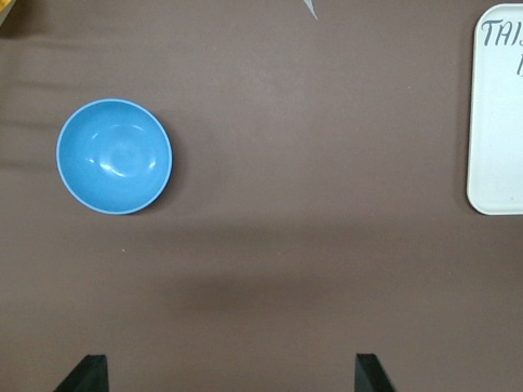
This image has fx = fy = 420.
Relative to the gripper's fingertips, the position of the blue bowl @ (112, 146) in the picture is higher.
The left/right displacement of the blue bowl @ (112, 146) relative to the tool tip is 0.17 m to the left.
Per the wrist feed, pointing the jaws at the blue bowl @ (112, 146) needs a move up.
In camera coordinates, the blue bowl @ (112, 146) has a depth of 0.52 m.
